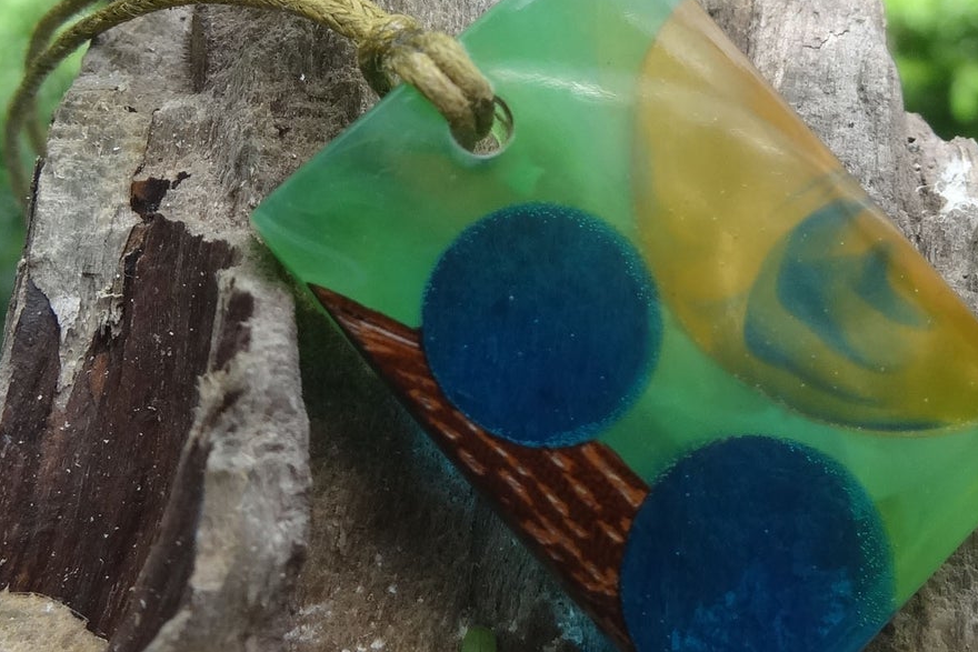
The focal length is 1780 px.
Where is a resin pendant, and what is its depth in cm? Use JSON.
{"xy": [667, 338], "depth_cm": 10.4}
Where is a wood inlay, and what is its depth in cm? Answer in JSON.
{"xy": [538, 497], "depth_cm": 10.4}
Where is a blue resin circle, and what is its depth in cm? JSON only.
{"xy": [755, 577], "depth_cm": 10.4}
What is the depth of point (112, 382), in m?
0.111
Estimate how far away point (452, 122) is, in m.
0.104
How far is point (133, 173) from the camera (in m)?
0.118
